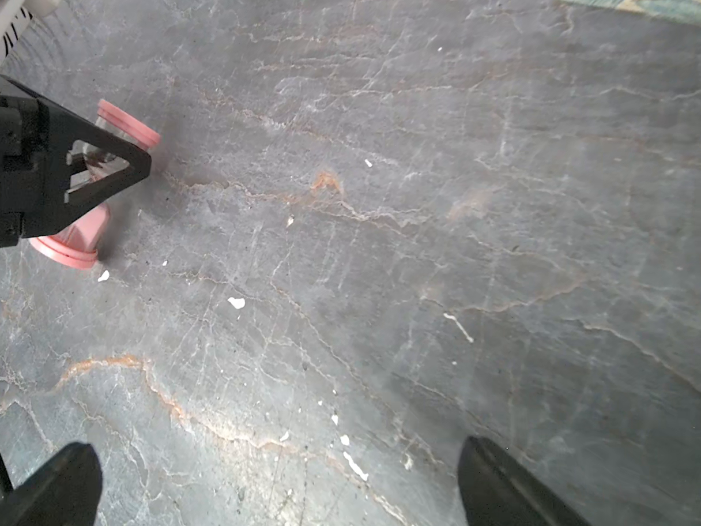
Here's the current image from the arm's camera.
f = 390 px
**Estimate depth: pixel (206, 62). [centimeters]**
About 27.7 cm

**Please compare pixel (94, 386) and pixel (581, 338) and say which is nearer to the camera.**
Pixel (581, 338)

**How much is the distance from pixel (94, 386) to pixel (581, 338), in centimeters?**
About 26.5 cm

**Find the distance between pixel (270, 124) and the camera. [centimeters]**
About 24.3 cm

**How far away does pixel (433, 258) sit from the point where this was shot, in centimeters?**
About 19.4 cm

